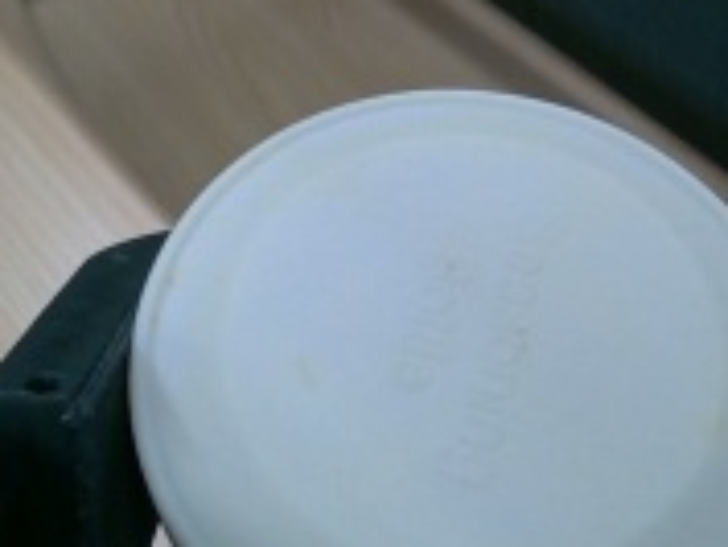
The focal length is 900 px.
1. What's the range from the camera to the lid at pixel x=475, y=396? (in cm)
8.3
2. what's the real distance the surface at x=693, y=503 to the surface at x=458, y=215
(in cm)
3.5
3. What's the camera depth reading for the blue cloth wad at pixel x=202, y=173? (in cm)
Not in the image
